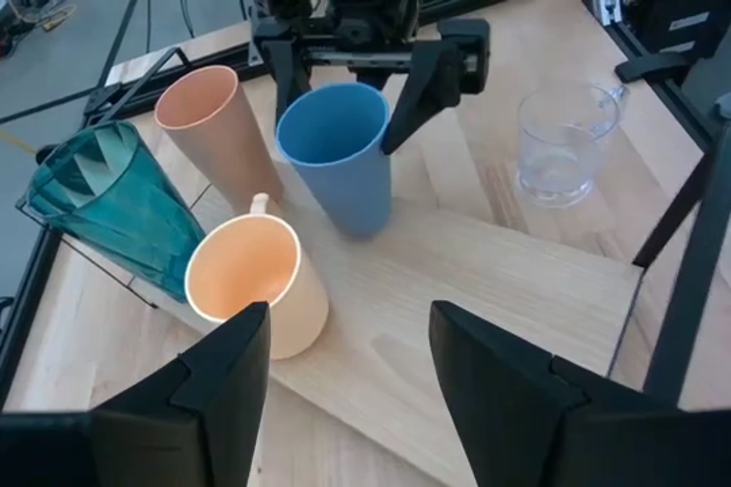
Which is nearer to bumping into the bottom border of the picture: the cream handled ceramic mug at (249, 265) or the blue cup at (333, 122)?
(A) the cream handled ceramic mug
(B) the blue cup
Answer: A
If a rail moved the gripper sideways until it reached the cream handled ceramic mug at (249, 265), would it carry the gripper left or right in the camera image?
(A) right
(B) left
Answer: B
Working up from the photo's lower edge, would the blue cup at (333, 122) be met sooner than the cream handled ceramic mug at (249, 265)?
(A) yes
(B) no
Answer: B
